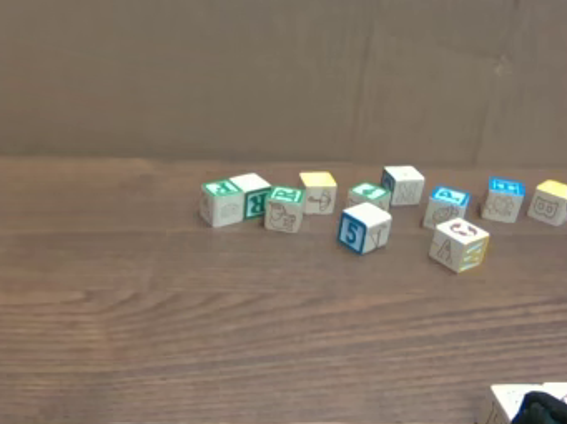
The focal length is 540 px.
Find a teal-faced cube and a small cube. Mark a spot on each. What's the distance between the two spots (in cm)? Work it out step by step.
Teal-faced cube: pixel (283, 205), depth ≈ 47.6 cm
Small cube: pixel (364, 223), depth ≈ 44.6 cm
Difference across the image ≈ 6.6 cm
Depth difference = 47.6 − 44.6 = 3.0 cm
Total distance = √(difference across the image² + depth difference²) = √(6.6² + 3.0²) = 7.2 cm
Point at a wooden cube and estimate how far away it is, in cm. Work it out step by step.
Pixel: (461, 238)
Edge pixels: (435, 233), (482, 257)
Apparent span = √((482 − 435)² + (257 − 233)²) = 53 px
True span ≈ 4.3 cm
Distance from the camera = focal length × true span ÷ apparent span = 540 × 4.3 ÷ 53 = 43.8 cm
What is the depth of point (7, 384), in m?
0.322
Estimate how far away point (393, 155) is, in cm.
63.5
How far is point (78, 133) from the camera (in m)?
0.630
